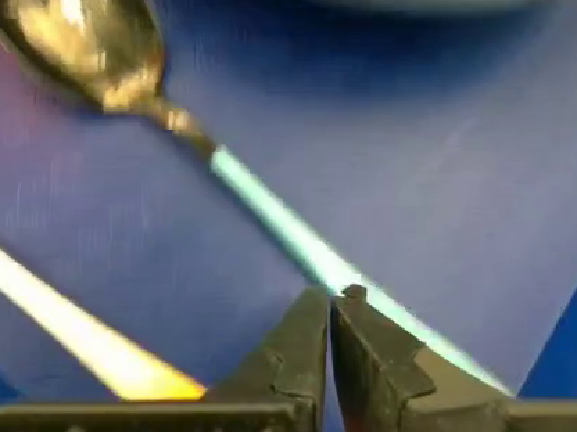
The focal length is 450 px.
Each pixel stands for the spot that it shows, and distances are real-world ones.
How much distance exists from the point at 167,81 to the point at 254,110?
1.15 inches

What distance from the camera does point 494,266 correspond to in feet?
0.431

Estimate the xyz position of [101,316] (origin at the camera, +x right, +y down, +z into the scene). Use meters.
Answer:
(-0.049, 0.027, 0.118)

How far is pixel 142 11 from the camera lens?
0.137 meters

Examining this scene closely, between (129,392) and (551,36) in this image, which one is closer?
(129,392)

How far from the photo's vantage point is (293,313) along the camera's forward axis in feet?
0.288

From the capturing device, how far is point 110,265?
0.123m

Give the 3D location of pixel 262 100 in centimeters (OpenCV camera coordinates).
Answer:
(-0.8, -3.6, 14.0)

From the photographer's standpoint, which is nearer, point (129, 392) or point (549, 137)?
point (129, 392)

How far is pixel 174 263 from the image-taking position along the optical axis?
125 mm

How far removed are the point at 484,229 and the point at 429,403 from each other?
0.301 feet

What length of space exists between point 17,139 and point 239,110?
65 millimetres

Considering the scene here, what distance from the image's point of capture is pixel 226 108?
0.460ft

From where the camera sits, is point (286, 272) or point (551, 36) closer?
point (286, 272)

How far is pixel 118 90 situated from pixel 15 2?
3.8 centimetres

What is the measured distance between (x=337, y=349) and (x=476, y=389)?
33mm

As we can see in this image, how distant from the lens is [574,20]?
0.163m

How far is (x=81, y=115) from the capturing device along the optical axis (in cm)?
13.5

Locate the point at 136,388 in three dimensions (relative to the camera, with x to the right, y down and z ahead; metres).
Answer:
(-0.039, 0.044, 0.113)

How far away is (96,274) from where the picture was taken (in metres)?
0.121

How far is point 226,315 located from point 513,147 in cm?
10.4
